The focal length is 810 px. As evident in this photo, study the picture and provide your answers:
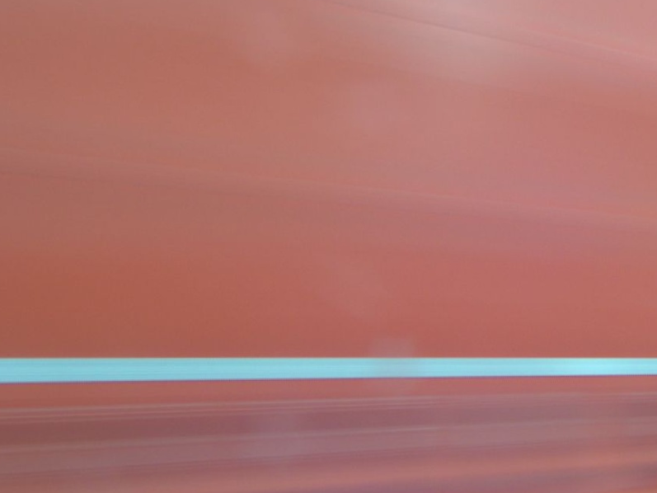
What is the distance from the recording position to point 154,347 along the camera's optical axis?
6.49ft

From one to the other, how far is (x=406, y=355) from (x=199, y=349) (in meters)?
0.53

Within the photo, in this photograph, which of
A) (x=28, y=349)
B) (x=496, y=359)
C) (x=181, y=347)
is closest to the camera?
(x=28, y=349)

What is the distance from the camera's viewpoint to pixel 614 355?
236cm

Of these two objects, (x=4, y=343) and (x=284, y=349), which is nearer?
(x=4, y=343)

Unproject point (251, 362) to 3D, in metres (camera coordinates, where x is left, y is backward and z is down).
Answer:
(0.18, -2.04, 0.27)

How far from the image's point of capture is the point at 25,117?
2.05 metres

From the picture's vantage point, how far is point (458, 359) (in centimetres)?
218

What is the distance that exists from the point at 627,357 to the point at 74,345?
1525 mm

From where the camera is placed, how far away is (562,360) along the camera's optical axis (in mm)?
2280

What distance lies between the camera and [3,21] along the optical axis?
2.05 m

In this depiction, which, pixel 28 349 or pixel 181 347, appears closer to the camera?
pixel 28 349

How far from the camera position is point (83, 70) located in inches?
82.9

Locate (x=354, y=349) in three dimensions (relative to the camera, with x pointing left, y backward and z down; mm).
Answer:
(-72, -2139, 260)

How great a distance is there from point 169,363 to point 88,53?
71cm

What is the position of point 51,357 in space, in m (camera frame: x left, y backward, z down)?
(0.57, -1.90, 0.24)

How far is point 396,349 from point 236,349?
1.36 ft

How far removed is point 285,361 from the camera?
2.06 meters

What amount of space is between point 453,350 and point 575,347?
402mm

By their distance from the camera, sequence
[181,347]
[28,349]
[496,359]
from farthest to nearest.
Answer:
[496,359] > [181,347] > [28,349]

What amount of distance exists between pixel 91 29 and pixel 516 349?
1298 mm

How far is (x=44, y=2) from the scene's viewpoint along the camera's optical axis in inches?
81.6
